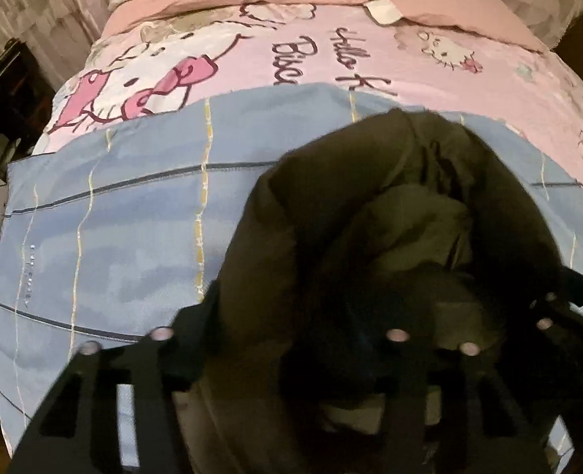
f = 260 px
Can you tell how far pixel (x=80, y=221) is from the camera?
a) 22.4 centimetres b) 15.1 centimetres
a) 22.4 centimetres
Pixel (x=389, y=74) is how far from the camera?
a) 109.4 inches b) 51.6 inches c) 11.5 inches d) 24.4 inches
c) 11.5 inches
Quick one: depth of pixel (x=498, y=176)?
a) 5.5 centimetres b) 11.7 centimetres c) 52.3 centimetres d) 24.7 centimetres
b) 11.7 centimetres
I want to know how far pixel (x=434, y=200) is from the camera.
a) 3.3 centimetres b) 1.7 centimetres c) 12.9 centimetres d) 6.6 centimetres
c) 12.9 centimetres
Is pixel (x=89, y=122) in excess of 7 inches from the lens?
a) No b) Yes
b) Yes
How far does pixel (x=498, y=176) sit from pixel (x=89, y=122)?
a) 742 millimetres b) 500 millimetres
b) 500 millimetres
